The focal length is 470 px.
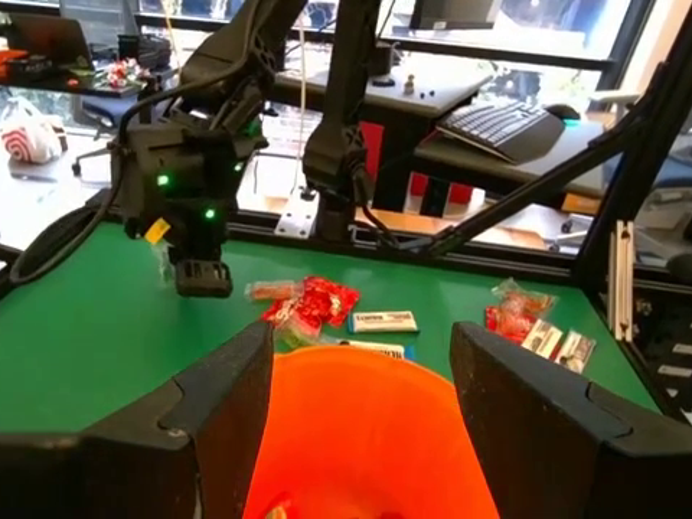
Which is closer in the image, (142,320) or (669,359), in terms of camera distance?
(142,320)

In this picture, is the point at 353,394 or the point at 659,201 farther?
the point at 659,201

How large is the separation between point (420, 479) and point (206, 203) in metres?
0.312

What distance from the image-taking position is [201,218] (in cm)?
46.8

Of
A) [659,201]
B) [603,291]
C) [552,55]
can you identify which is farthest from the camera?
[552,55]

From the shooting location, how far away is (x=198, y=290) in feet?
1.487

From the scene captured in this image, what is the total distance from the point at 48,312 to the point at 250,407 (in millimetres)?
505

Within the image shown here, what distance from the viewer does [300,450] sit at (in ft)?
1.019

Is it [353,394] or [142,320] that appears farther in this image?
[142,320]

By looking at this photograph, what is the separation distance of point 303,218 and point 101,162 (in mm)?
2700

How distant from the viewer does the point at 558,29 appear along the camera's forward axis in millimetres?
3108

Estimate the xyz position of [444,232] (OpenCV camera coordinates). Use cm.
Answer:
(13.4, -3.6, 65.9)

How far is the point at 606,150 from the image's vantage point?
58.1 centimetres

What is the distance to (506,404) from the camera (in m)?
0.080

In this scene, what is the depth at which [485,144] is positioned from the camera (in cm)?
93.9

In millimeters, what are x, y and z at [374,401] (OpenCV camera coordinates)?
(18, 93, 307)

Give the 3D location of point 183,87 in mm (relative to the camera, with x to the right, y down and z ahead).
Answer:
(-149, -157, 416)

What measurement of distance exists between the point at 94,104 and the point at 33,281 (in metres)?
2.385

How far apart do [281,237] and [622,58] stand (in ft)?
10.748

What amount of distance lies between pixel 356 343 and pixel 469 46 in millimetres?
3198

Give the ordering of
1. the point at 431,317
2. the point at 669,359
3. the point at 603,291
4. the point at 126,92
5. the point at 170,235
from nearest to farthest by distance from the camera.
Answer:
1. the point at 170,235
2. the point at 431,317
3. the point at 603,291
4. the point at 669,359
5. the point at 126,92

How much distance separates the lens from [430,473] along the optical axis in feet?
0.993

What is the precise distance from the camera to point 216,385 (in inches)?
2.80
